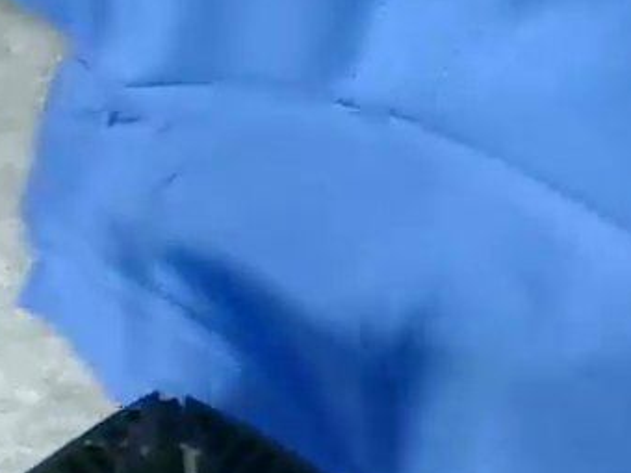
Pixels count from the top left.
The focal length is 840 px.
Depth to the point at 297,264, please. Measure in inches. 5.8 in
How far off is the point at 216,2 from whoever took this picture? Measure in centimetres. 12.4 cm
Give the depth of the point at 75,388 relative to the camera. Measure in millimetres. 174 mm
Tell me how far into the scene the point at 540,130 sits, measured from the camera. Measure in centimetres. 13.0 cm
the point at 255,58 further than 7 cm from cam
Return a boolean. true
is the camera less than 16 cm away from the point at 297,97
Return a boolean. true
